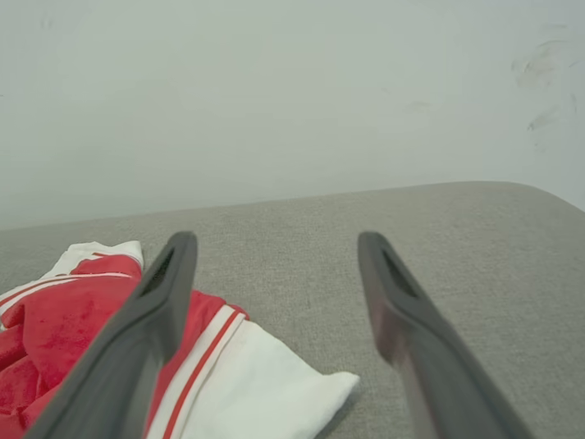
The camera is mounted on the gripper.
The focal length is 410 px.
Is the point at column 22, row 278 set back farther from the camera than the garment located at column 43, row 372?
Yep
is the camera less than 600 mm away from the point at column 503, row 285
Yep
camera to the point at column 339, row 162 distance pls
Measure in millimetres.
689
